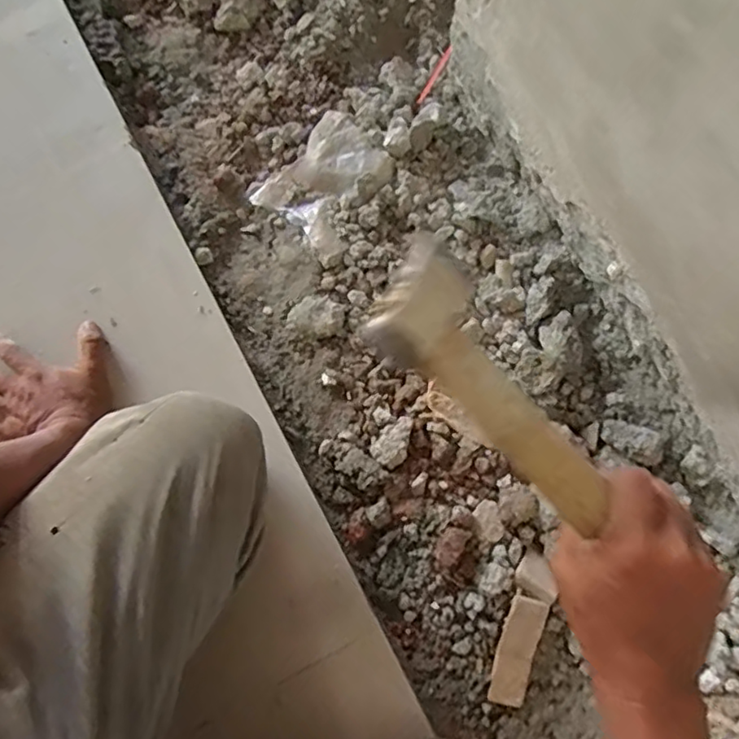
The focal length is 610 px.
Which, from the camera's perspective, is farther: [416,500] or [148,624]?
[416,500]

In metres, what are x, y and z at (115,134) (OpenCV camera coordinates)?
(-0.267, -0.248, 0.636)

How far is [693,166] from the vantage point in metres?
0.384

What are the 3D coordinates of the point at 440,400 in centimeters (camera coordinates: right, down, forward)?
(7.1, 3.0, 60.3)

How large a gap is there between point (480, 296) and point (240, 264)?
255mm

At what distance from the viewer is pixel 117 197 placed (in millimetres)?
630

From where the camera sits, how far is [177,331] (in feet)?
1.977

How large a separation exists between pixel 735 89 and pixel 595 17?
11.2 centimetres

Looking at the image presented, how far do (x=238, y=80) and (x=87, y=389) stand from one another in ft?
1.261

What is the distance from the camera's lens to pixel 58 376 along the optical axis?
1.876ft

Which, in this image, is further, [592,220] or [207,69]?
[207,69]

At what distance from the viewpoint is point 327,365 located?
0.618 metres

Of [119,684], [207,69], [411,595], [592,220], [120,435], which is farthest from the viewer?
[207,69]

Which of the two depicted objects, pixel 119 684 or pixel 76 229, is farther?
pixel 76 229

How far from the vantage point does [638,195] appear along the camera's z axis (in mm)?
457

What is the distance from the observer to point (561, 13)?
417 mm

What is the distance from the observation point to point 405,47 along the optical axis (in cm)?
70.2

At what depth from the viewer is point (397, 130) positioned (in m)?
0.633

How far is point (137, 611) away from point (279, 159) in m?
0.467

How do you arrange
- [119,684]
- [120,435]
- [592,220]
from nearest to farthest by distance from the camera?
[119,684], [120,435], [592,220]

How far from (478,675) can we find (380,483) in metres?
0.194

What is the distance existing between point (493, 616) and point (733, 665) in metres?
0.213

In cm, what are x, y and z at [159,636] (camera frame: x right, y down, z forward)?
(-14.4, 18.3, 42.3)
